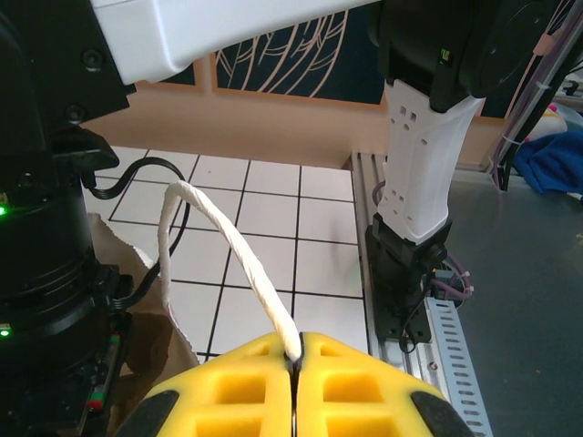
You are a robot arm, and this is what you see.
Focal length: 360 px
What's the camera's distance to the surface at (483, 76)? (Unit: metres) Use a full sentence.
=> In camera coordinates, the surface at (483, 76) has a depth of 0.215 m.
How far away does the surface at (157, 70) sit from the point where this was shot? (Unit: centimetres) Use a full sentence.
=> From the lens, the surface at (157, 70) is about 11.7 cm away.
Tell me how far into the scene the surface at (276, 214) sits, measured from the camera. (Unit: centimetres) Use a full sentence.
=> The surface at (276, 214) sits 61.1 cm from the camera.
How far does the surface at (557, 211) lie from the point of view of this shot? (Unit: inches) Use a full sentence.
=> The camera is separated from the surface at (557, 211) by 26.8 in.
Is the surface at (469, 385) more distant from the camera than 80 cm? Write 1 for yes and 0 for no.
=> 0
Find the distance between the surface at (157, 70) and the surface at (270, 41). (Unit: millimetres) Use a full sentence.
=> The estimated distance from the surface at (270, 41) to the surface at (157, 70) is 555 mm.
